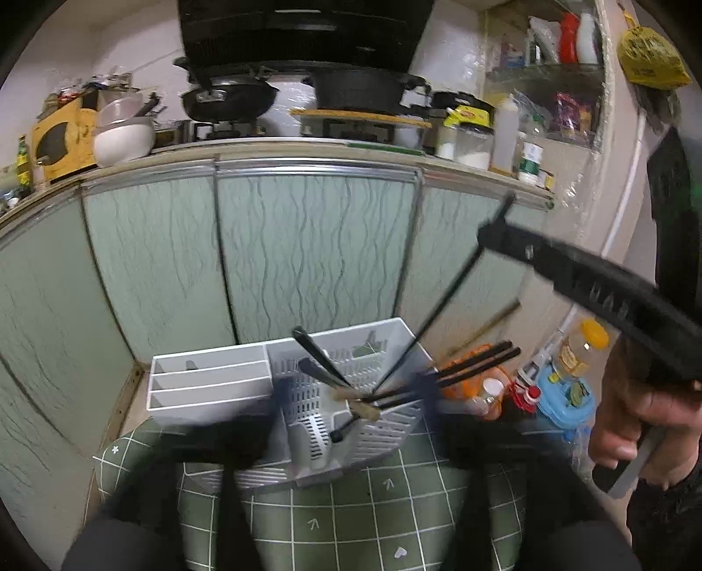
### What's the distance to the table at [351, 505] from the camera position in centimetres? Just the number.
24.9

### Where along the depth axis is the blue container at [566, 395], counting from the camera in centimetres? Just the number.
61.8

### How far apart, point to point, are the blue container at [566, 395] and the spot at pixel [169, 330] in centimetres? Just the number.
128.0

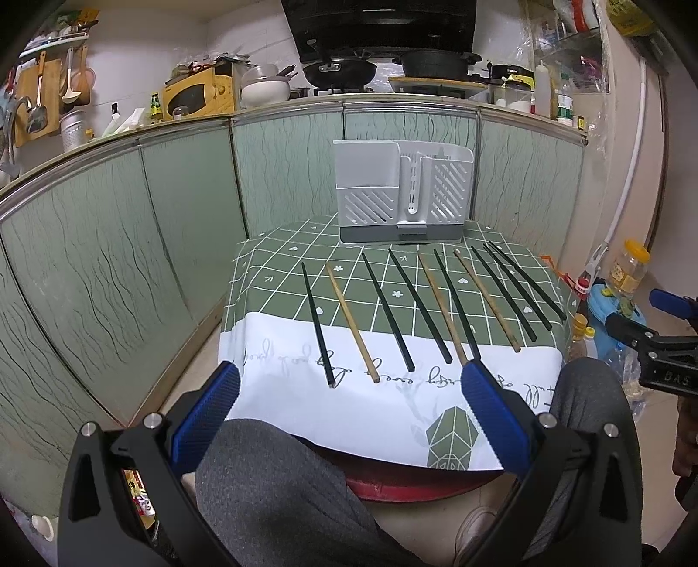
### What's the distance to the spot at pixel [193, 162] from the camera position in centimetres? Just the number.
70.5

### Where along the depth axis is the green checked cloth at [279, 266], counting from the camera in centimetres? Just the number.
42.8

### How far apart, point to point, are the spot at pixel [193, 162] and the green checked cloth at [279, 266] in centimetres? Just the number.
61.9

